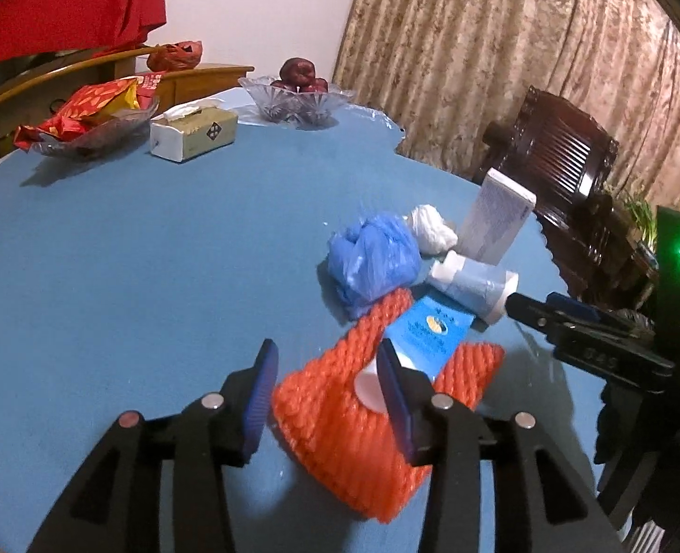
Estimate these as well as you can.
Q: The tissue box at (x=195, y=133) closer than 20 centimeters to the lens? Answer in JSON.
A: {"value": false}
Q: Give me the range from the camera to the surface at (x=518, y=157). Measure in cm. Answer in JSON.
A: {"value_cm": 144.7}
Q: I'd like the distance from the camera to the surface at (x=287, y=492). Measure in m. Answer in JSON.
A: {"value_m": 0.118}
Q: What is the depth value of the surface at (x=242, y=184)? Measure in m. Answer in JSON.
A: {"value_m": 0.328}
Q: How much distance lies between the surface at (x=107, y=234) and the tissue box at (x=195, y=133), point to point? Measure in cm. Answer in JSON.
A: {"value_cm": 19.8}
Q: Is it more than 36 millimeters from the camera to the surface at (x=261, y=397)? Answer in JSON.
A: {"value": true}
